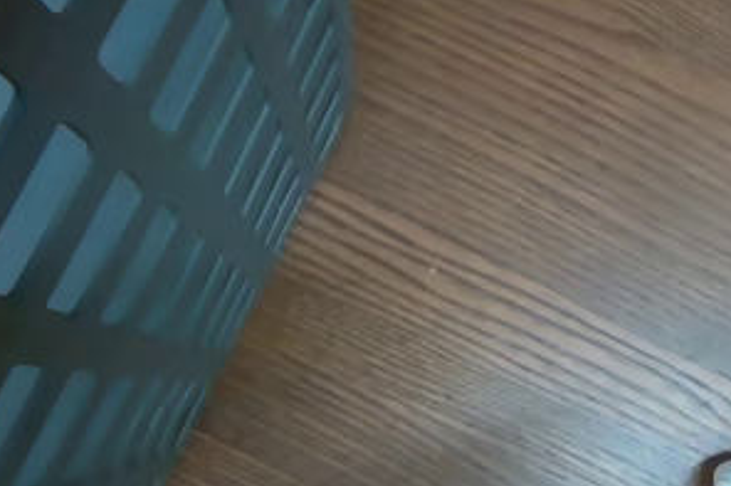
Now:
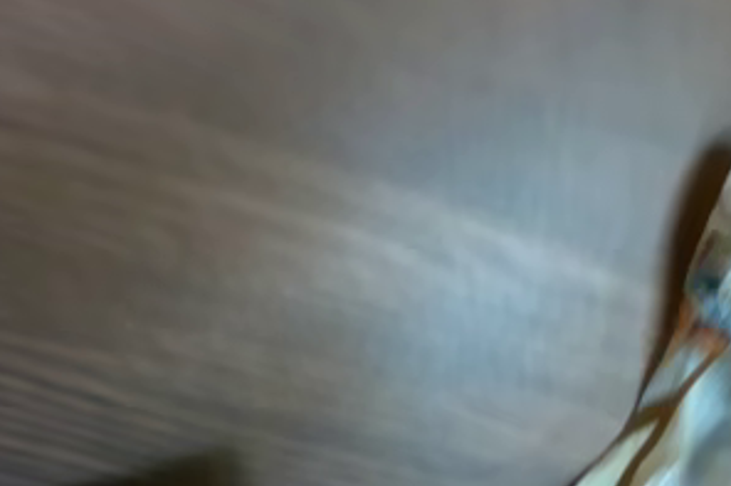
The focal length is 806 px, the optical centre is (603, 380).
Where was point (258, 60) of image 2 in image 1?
[616, 270]
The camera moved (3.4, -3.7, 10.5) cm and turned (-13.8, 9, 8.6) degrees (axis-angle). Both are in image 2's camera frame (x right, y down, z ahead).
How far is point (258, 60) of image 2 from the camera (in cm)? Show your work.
In image 1: (616, 270)
Lens distortion: small
Corrected for the turn = (616, 270) rotated by (13.8, -9, -8.6) degrees = (452, 68)
Disparity in x = 452 - 258 = 194 px
Pixels from centre = 452 - 603 = -151 px
Depth = (focal length * move right - pixels from centre * move ahead) / disparity = (806 * 3.4 - (-151) * 10.5) / 194 = (2740.4 - (-1585.5)) / 194 = 4325.9 / 194 = 22.3 cm
